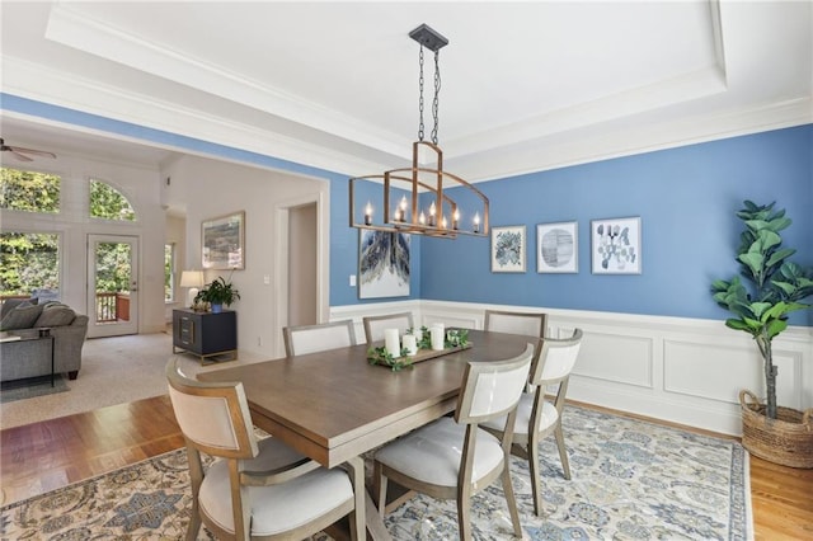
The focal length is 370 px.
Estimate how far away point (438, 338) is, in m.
2.441
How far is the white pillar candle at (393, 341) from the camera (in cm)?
218.8
